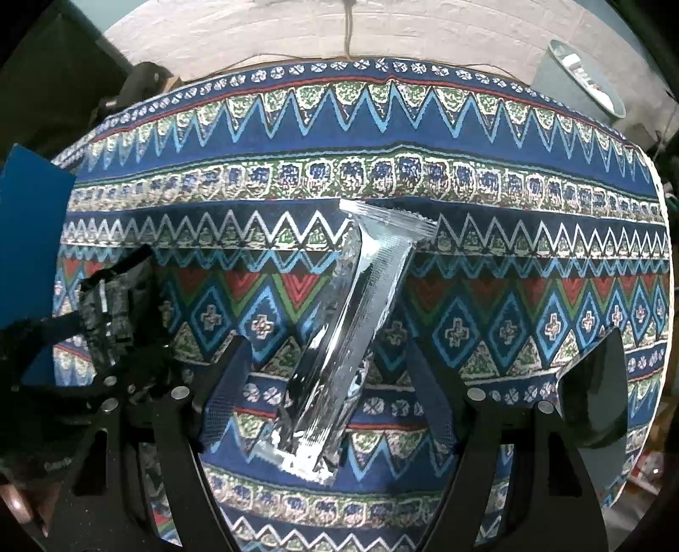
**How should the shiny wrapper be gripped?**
Gently, across its narrow middle

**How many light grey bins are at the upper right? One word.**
One

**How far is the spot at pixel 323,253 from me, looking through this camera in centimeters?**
14

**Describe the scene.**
A long, shiny silver wrapper lies on a blue patterned cloth with zigzags and diamonds, between two black gripper fingers. A crinkled black item and a blue panel are on the left, and a smooth dark object is on the right. Behind the cloth is a pale brick-patterned wall, with a light grey bin at the upper right.

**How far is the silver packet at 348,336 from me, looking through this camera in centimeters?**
11

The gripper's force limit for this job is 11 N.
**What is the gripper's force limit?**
11 N

